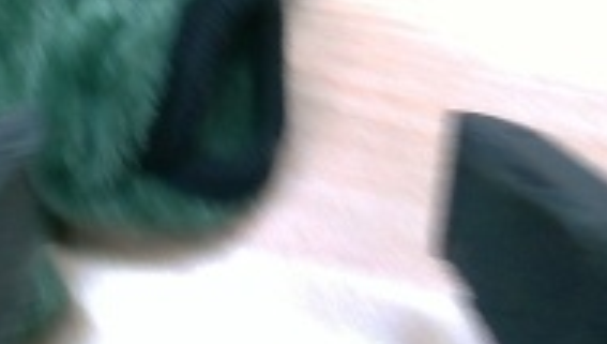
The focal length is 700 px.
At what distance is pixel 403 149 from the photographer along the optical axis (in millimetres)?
158

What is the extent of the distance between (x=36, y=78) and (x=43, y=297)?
44 millimetres

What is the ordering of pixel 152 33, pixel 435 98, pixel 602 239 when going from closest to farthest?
pixel 602 239
pixel 152 33
pixel 435 98

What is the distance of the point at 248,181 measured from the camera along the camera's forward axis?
147mm

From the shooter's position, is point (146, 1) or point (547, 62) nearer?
point (146, 1)

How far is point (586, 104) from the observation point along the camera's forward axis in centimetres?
16.2

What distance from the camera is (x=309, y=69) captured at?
0.559 feet

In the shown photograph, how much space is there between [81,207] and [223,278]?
3.2cm

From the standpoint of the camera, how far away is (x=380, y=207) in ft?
0.50

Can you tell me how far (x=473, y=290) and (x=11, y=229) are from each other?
5.8 cm

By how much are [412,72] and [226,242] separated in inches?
2.37

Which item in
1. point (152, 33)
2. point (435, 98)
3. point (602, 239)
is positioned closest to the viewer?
point (602, 239)

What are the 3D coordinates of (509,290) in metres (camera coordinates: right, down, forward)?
(0.023, 0.013, 0.086)

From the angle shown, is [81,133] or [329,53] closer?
[81,133]

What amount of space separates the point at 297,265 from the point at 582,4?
9.4 centimetres

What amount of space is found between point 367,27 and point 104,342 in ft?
0.32

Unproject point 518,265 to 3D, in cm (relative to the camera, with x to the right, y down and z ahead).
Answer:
(2.3, 1.0, 8.3)

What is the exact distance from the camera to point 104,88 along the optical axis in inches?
5.26

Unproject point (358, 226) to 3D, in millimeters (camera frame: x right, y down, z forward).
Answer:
(11, 11, 149)

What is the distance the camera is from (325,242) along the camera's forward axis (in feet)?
0.48

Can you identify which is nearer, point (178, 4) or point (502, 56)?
point (178, 4)

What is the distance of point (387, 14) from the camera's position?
0.584 feet

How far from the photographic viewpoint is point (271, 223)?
0.491 ft
